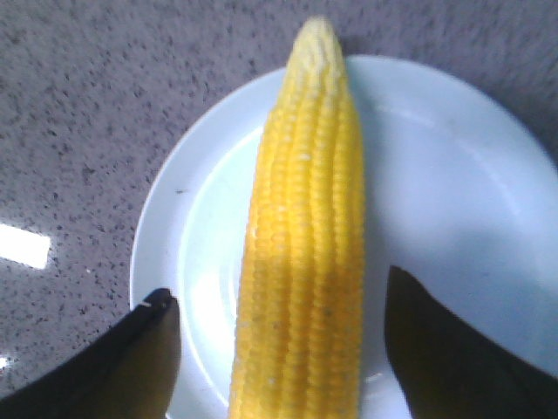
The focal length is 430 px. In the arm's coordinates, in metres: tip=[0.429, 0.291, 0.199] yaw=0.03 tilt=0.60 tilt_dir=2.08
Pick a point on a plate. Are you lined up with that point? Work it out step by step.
Plate: at (462, 188)
Going straight down, the gripper lands at: (315, 307)
Offset right in the picture ≈ 0.053 m
Offset up in the picture ≈ 0.044 m
Picture right, in the arm's axes = (cos(yaw), sin(yaw)) = (cos(0.03), sin(0.03)) = (1.000, 0.030)
Picture up, in the arm's axes = (-sin(yaw), cos(yaw)) = (-0.030, 1.000)
Move = offset right × picture right + offset up × picture up = 0.053 × (1.000, 0.030) + 0.044 × (-0.030, 1.000) = (0.052, 0.046) m
New position = tip + move = (0.429, 0.291) + (0.052, 0.046) = (0.481, 0.337) m
Distance to move = √(0.052² + 0.046²) = 0.069 m
Lined up (within 0.02 m)? 0.069 ≥ 0.02, so no
